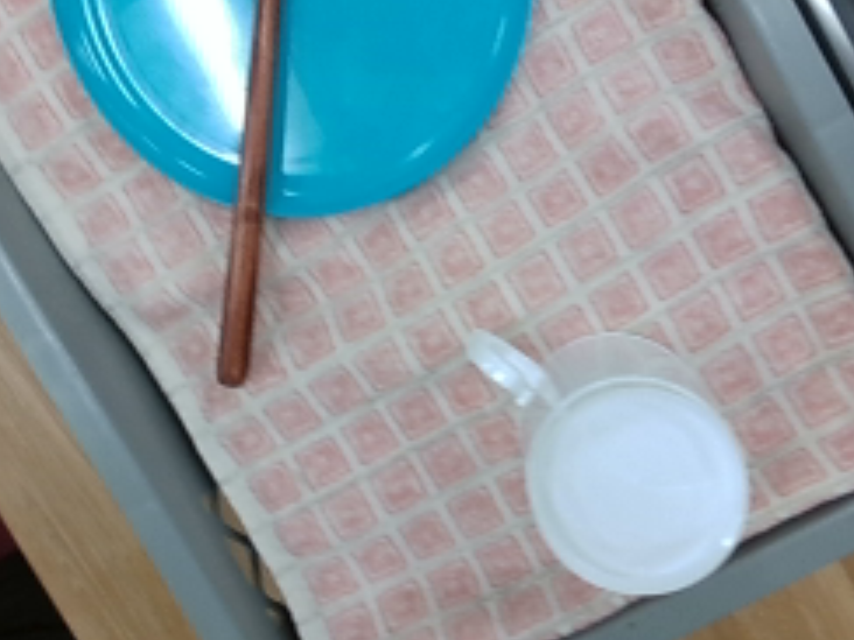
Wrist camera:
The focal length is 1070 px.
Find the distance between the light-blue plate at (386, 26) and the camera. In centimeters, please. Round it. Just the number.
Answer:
39
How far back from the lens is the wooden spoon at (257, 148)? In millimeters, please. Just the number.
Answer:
389
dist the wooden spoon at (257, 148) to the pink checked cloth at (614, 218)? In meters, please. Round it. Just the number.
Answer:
0.13
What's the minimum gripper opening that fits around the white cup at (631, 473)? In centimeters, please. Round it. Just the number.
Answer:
6
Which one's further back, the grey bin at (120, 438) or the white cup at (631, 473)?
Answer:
grey bin
